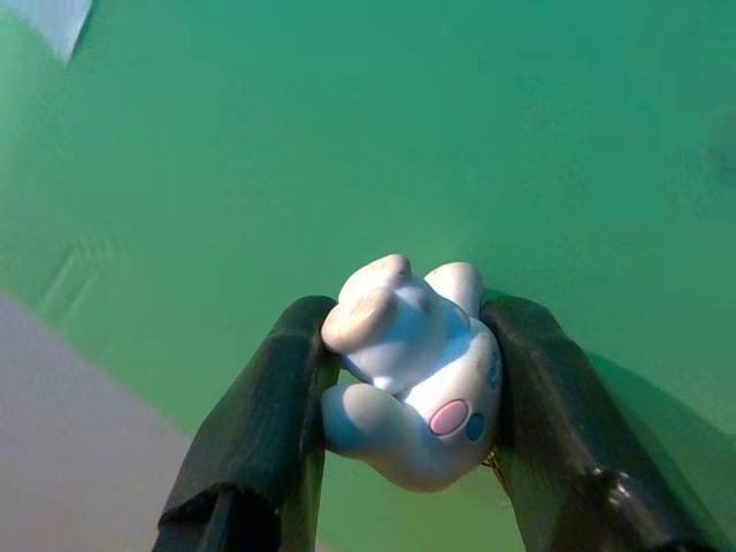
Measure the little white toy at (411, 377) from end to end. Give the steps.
Real size ≈ 3.6 cm
Edges: (411, 268), (411, 489)
Apparent size = 489 − 268 = 221 px
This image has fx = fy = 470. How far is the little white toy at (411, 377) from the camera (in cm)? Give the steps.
Depth = focal length × real size ÷ apparent size = 470 × 3.6 ÷ 221 = 7.7 cm
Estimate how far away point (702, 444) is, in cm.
11.1
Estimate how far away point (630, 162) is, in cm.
8.8
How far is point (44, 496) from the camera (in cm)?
22.1
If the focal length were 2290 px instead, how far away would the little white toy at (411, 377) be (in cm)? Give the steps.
Depth = focal length × real size ÷ apparent size = 2290 × 3.6 ÷ 221 = 37.3 cm
